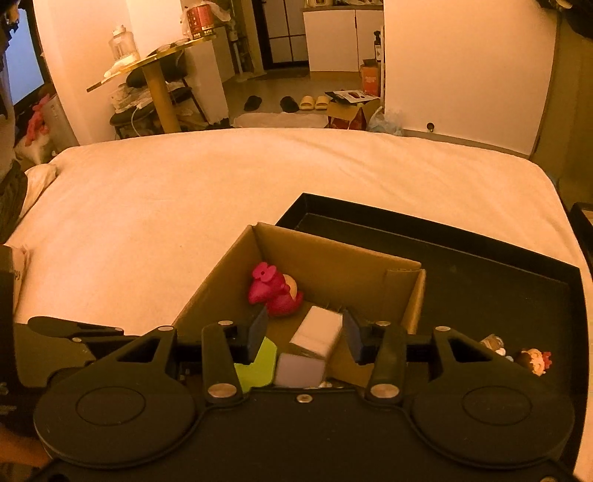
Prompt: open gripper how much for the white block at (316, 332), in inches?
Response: approx. 1.4 in

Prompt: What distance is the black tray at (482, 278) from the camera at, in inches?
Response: approx. 11.2 in

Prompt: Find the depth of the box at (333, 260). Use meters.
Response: approx. 0.229 m

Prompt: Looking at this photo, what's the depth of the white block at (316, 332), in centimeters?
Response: approx. 23.9 cm

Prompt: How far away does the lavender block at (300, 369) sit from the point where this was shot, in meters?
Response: approx. 0.195 m

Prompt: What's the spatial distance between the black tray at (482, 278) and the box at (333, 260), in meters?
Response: approx. 0.201 m

